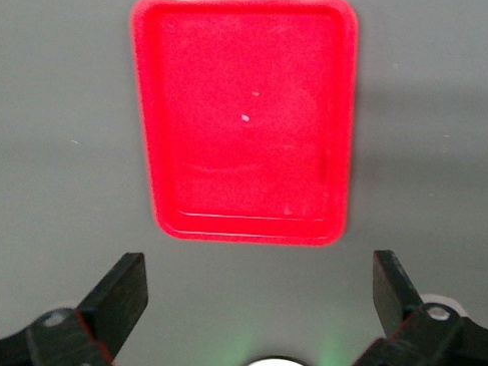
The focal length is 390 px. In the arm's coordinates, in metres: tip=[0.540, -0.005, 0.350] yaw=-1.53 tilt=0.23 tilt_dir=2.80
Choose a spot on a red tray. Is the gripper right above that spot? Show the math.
Red tray: at (246, 75)
Spot straight below the gripper: (300, 97)
Gap right in the picture ≈ -0.070 m
Gap up in the picture ≈ 0.029 m
Picture right, in the arm's axes = (cos(yaw), sin(yaw)) = (cos(-1.53), sin(-1.53)) = (0.041, -0.999)
Picture up, in the arm's axes = (-sin(yaw), cos(yaw)) = (0.999, 0.041)
Move = gap right * picture right + gap up * picture up = -0.070 * (0.041, -0.999) + 0.029 * (0.999, 0.041) = (0.026, 0.071) m
Goal = tip + move = (0.540, -0.005) + (0.026, 0.071) = (0.566, 0.066) m
Distance to move = sqrt(0.026^2 + 0.071^2) = 0.076 m
Lined up (within 0.02 m)? 0.076 >= 0.02, so no
